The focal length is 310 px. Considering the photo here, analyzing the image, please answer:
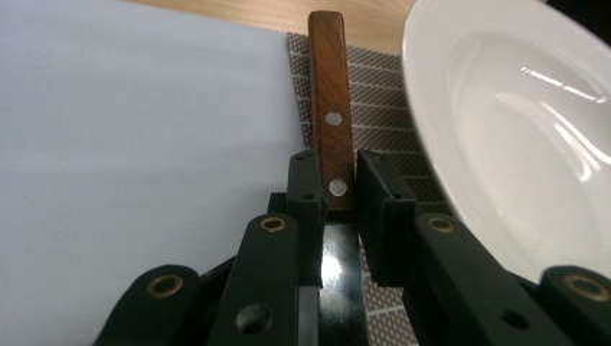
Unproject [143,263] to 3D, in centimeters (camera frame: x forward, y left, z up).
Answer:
(9.2, 4.8, -2.7)

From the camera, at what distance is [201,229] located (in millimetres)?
102

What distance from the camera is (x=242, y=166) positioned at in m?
0.117

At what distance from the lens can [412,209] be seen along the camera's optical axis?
76 millimetres

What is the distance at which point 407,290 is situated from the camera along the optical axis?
78 mm

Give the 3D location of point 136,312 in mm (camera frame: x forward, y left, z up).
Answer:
(51, 28, -23)

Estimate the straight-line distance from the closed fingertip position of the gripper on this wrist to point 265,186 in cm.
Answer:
2.5

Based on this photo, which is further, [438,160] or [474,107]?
[474,107]

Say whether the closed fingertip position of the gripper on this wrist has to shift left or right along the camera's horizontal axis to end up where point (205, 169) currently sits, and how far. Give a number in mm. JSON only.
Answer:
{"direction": "left", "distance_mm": 46}

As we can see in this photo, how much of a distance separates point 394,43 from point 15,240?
0.742 feet

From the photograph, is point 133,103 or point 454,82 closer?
point 133,103

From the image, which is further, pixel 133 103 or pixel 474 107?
pixel 474 107

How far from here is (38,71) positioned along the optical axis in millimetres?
107

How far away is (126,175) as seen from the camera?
0.333 feet

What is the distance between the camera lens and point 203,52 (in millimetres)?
134

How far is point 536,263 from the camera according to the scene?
5.32 inches

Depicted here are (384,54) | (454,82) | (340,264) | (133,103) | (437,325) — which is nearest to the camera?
(437,325)

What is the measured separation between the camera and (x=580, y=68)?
0.627ft

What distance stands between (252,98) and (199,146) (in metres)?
0.032

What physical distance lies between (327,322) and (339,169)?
0.045 metres

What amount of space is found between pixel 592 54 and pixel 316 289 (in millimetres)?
234

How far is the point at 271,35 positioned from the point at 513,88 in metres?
0.149

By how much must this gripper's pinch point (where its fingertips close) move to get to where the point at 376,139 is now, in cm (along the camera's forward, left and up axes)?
(3.3, -2.3, 2.2)

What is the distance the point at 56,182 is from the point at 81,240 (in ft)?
0.066

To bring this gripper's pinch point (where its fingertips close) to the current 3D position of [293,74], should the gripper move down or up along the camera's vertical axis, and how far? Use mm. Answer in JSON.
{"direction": "up", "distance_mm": 52}

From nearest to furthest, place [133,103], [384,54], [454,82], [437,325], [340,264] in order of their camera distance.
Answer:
[437,325], [340,264], [133,103], [454,82], [384,54]

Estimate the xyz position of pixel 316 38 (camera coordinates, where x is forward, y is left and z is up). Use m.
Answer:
(0.119, -0.005, 0.052)
